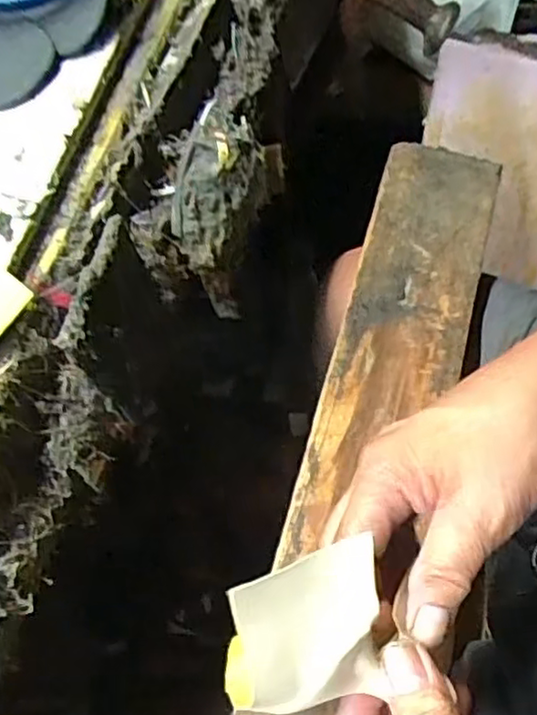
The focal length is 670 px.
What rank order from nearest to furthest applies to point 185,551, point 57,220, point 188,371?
point 57,220 < point 185,551 < point 188,371

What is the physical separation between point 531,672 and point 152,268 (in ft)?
1.038

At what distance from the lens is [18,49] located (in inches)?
15.76

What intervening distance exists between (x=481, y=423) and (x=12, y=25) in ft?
1.037

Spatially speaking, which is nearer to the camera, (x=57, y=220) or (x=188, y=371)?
(x=57, y=220)

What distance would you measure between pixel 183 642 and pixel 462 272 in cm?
59.7

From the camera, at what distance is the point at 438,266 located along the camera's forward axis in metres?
0.514

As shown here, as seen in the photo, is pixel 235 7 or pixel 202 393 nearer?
pixel 235 7

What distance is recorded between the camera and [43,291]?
33.3 centimetres

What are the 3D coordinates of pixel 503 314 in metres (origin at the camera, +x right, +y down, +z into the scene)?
(0.179, -0.028, 0.517)

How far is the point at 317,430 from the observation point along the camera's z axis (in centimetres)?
44.1

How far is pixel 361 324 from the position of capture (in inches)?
19.08

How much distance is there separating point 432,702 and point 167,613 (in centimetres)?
67.3

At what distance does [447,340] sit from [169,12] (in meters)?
0.253

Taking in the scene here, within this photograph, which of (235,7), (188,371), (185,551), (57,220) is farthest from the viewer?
(188,371)

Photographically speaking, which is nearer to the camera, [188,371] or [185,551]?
[185,551]

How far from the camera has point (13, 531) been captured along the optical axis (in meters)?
0.306

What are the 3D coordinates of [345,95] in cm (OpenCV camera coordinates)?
(8.7, -26.6, 80.4)

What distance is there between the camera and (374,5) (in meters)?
0.581

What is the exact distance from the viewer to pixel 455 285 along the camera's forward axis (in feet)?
1.650

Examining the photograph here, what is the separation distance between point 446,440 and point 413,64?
0.613 m

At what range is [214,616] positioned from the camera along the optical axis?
2.775ft

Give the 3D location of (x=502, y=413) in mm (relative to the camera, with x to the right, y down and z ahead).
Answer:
(94, 23, 264)
